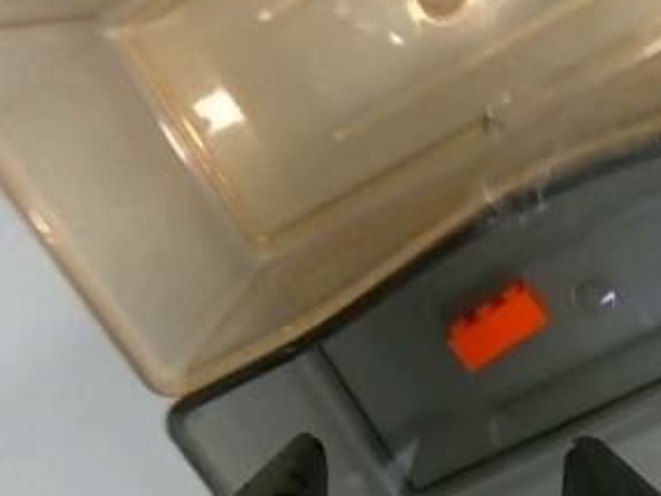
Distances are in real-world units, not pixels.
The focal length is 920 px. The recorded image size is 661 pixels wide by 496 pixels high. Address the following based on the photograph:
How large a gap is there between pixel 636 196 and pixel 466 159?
0.137ft

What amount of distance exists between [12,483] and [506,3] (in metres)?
0.192

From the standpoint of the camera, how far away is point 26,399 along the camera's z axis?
26.5 centimetres

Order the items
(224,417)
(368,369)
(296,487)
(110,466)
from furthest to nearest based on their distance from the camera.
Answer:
(110,466)
(368,369)
(224,417)
(296,487)

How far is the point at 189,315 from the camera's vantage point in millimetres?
198

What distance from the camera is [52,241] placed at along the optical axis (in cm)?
17.3

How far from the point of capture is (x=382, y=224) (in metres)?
0.227

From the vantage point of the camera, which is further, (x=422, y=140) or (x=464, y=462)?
(x=464, y=462)

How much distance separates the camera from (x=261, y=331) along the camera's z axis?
18.8 centimetres

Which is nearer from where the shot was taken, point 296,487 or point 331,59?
point 296,487

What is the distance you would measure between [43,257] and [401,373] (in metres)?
0.098

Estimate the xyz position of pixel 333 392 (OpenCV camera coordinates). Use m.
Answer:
(0.001, 0.038, 0.243)

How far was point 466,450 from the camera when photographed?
244 millimetres

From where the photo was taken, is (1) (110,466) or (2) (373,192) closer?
(2) (373,192)

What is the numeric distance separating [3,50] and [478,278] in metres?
0.116

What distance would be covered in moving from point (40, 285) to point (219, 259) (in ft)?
0.190

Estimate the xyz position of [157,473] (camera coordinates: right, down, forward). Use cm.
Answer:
(-4.9, 6.4, 26.4)

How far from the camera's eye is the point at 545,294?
8.88 inches

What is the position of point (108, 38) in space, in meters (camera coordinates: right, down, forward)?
(-0.051, -0.048, 0.226)

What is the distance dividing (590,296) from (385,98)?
0.070 meters

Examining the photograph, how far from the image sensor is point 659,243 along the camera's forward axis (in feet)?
0.709

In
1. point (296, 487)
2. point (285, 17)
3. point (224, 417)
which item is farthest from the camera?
point (285, 17)

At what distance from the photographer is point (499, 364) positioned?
9.21 inches
